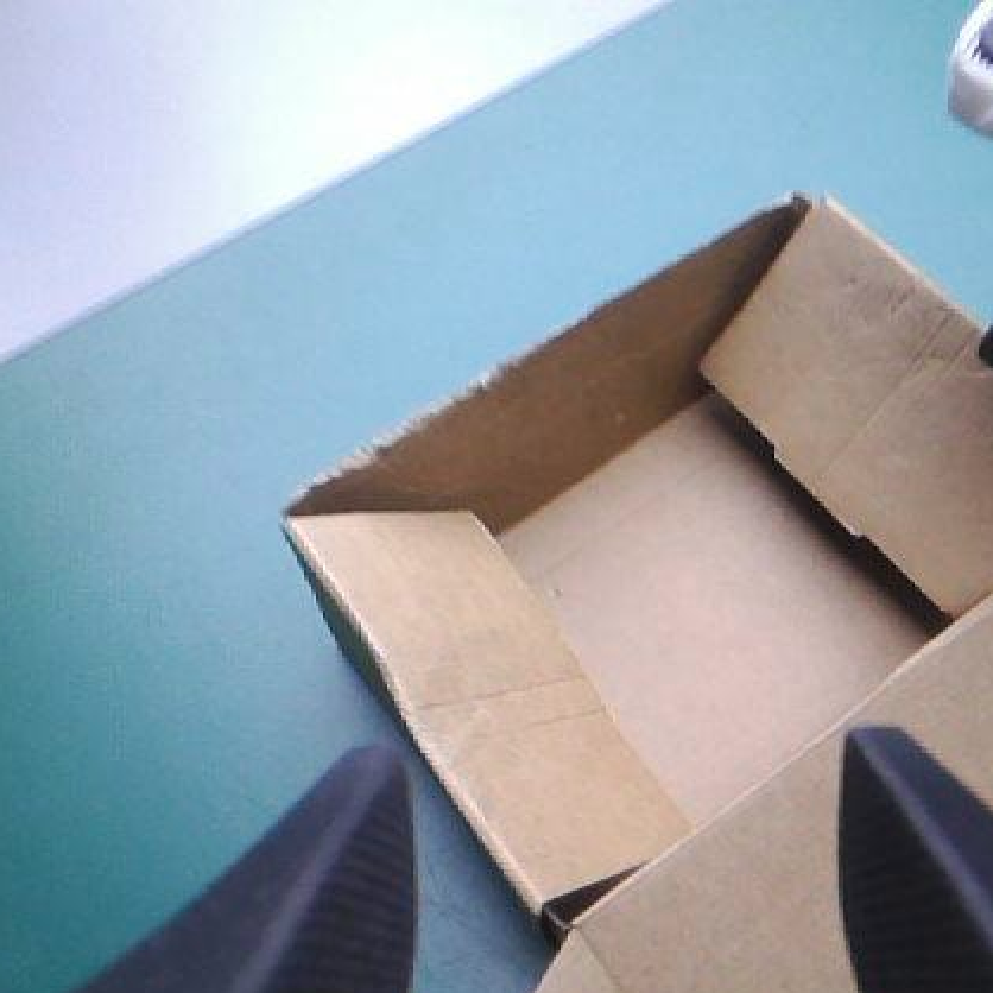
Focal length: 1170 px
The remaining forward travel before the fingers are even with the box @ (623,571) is 40.4cm.
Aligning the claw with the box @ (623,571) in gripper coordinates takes 0.8cm right and 15.0cm down.
